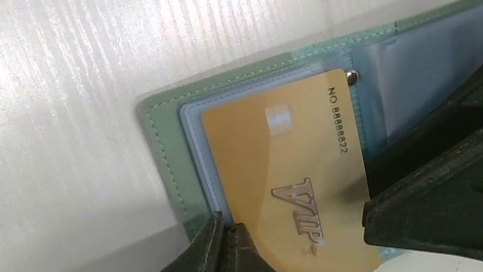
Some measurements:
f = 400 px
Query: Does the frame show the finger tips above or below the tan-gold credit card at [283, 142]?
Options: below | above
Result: below
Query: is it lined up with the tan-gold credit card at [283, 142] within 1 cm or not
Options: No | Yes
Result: No
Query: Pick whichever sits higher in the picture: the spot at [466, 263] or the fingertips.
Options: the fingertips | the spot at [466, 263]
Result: the fingertips
